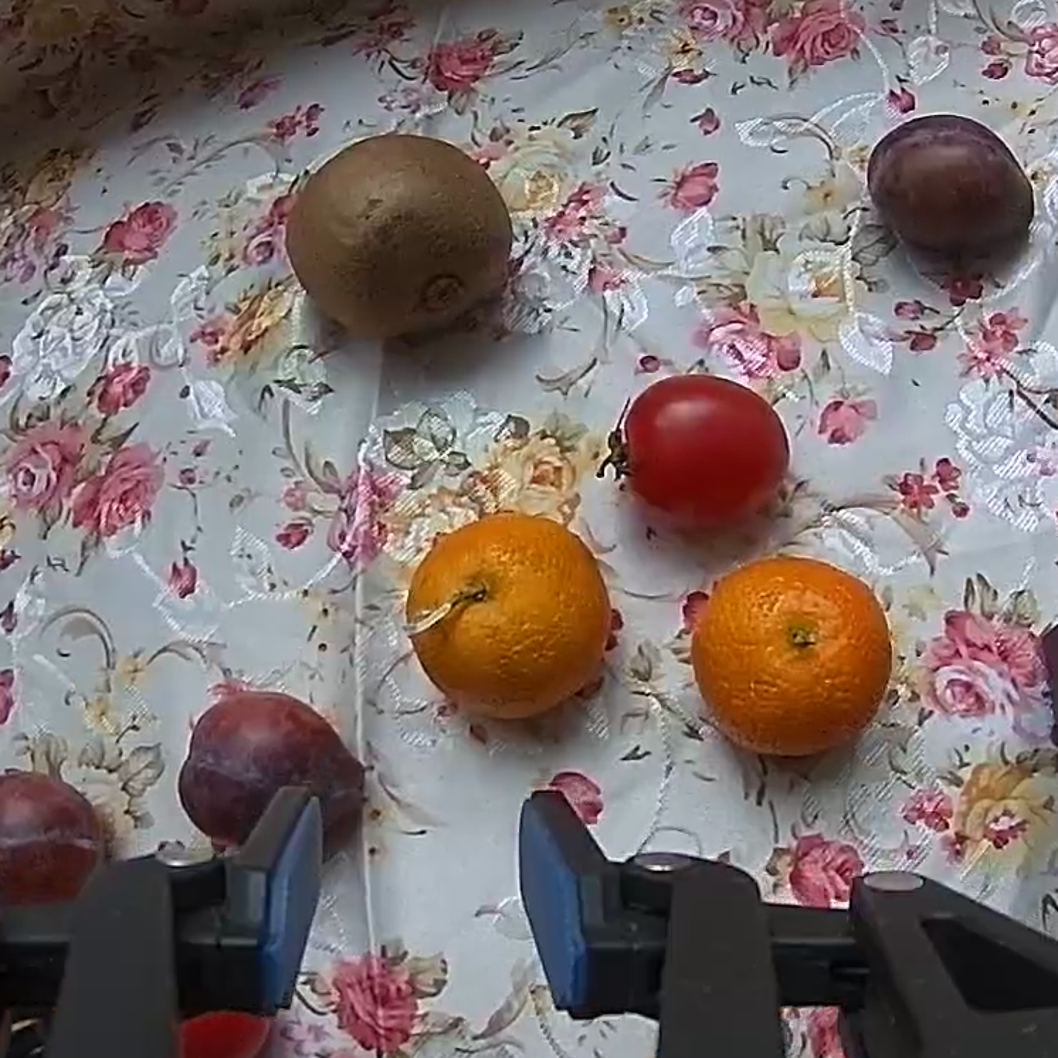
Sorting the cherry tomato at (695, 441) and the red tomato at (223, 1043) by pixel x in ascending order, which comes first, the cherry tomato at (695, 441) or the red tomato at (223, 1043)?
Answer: The red tomato.
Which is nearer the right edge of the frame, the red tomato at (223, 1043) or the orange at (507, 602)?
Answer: The orange.
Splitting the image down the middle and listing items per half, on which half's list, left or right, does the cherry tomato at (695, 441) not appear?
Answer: Left.
